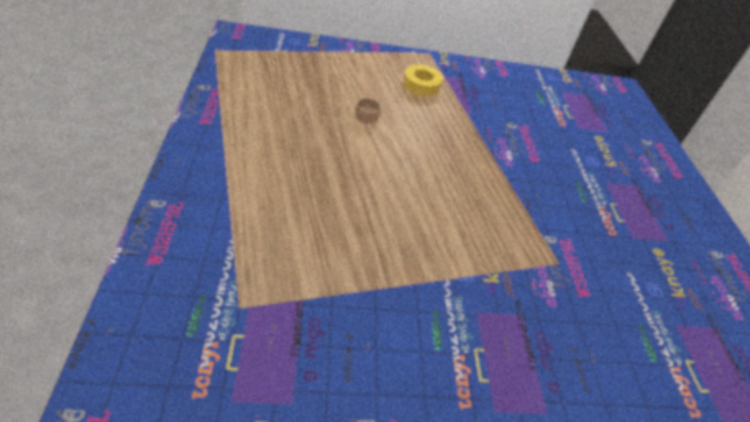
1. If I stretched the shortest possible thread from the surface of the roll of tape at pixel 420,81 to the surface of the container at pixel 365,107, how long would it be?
84 millimetres
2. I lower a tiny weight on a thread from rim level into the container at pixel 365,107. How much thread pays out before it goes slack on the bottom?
15 millimetres
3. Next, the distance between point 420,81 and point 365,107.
106 millimetres
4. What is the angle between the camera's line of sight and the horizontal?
46 deg
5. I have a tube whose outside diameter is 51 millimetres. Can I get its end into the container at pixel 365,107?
No
